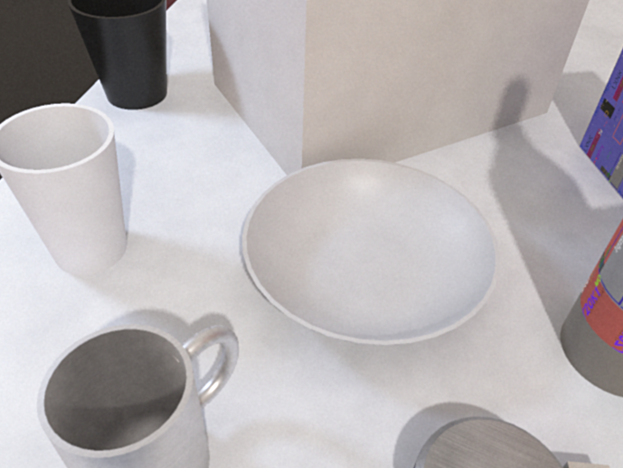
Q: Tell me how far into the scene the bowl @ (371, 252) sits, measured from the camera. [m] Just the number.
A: 0.453
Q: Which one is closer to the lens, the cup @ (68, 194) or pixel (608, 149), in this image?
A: cup @ (68, 194)
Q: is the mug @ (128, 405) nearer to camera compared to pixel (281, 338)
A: yes
